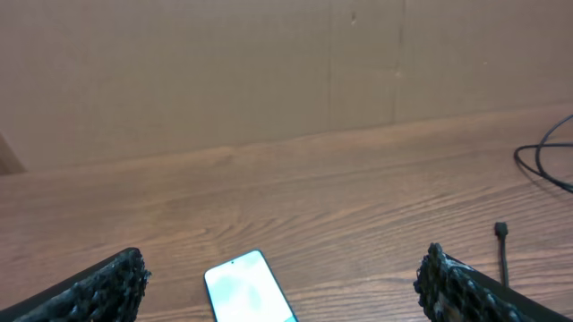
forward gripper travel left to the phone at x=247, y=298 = 148 mm
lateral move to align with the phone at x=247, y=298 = Left 43 mm
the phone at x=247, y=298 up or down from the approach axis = Down
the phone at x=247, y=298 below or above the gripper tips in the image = Below
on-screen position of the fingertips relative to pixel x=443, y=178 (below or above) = Below
